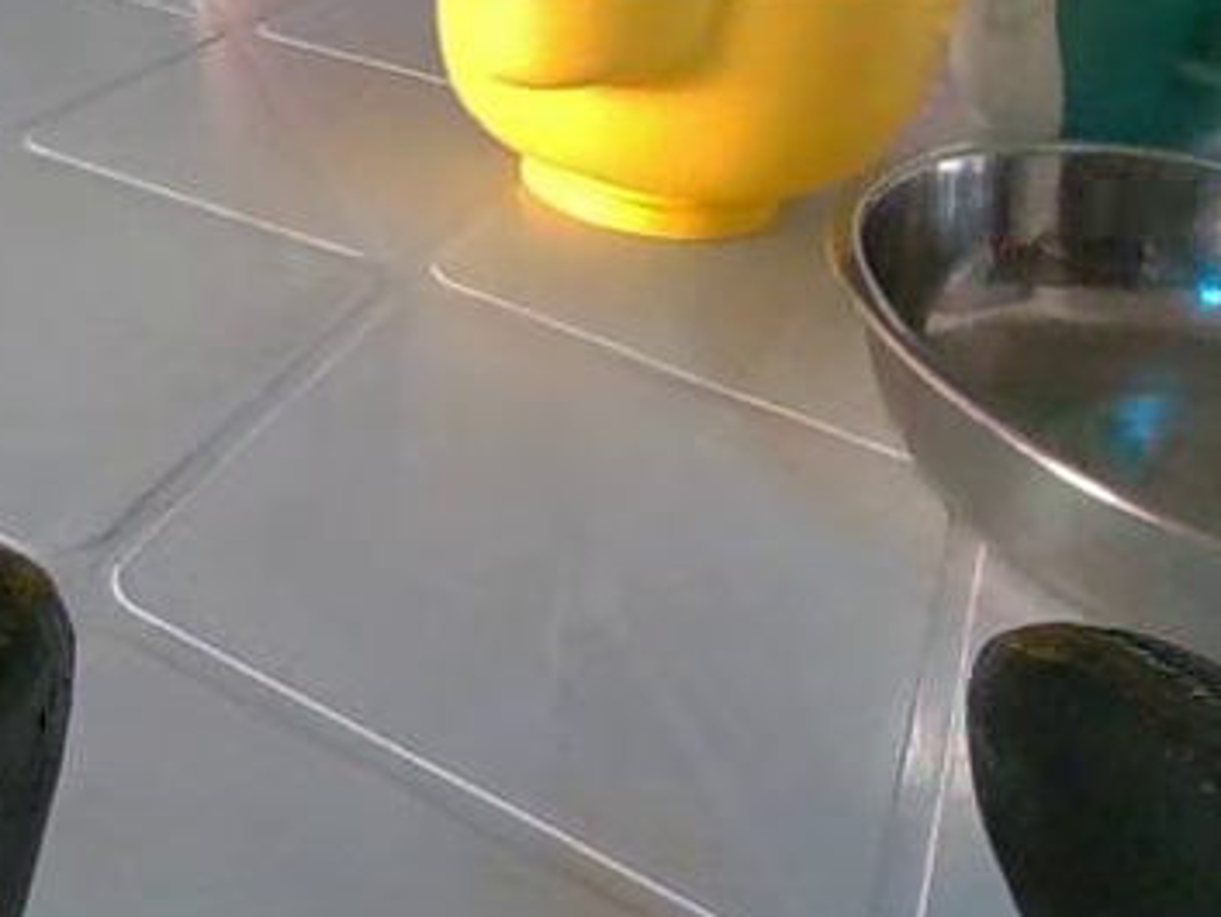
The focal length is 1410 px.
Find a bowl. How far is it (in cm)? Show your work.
Pixel: (696, 36)
Edge pixels: (437, 40), (935, 69)
Span in the image = √((935 − 437)² + (69 − 40)²) = 499 px
Real span ≈ 9.5 cm
Depth = focal length × real span / span in the image = 1410 × 9.5 / 499 = 26.8 cm
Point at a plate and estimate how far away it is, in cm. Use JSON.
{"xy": [1212, 399], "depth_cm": 25.1}
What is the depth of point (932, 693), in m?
0.181
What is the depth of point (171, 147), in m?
0.314
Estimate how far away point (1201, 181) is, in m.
0.273
